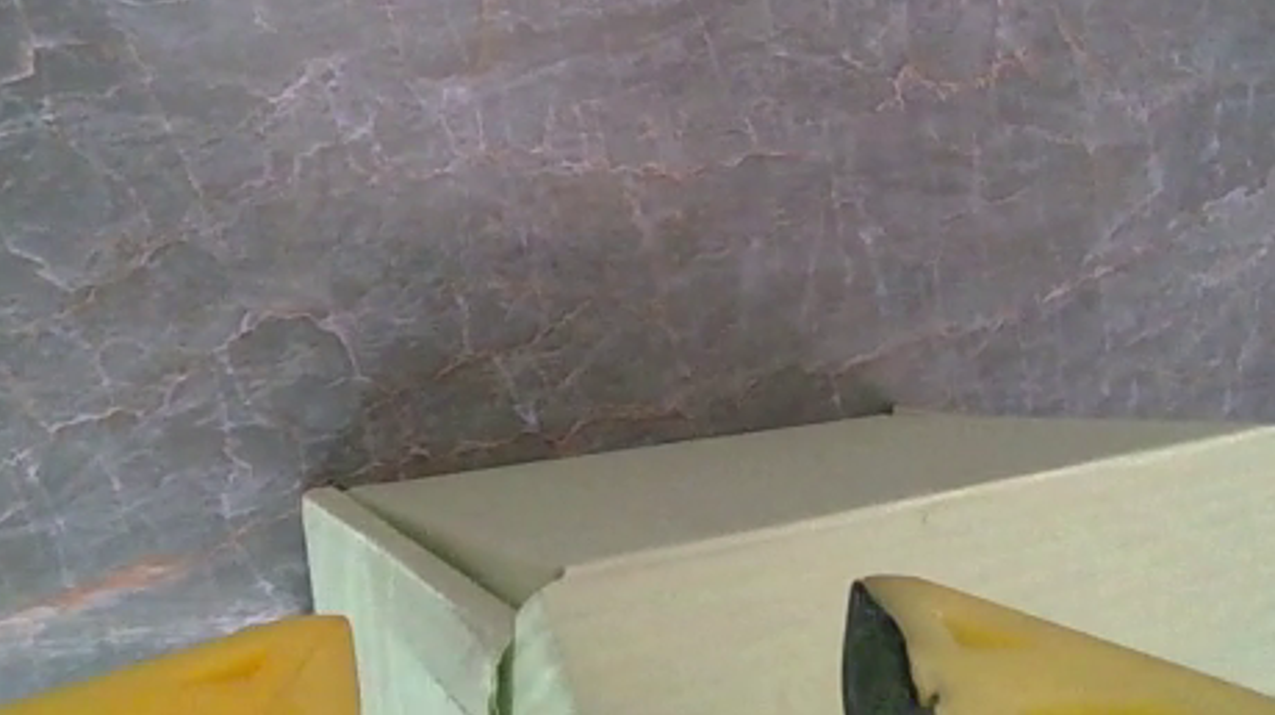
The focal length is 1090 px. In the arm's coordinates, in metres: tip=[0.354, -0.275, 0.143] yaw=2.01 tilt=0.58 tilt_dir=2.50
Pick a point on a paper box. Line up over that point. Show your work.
Paper box: at (602, 636)
Spot straight below the gripper: (264, 315)
Gap right in the picture ≈ 0.014 m
Gap up in the picture ≈ -0.018 m
Picture right, in the arm's axes = (cos(yaw), sin(yaw)) = (cos(2.01), sin(2.01)) = (-0.425, 0.905)
Picture up, in the arm's axes = (-sin(yaw), cos(yaw)) = (-0.905, -0.425)
Move = gap right × picture right + gap up × picture up = 0.014 × (-0.425, 0.905) + (-0.018) × (-0.905, -0.425) = (0.010, 0.020) m
Goal = tip + move = (0.354, -0.275) + (0.010, 0.020) = (0.364, -0.255) m
Length of the move = √(0.010² + 0.020²) = 0.022 m
Lined up before moving (within 0.02 m)? 0.022 ≥ 0.02, so no
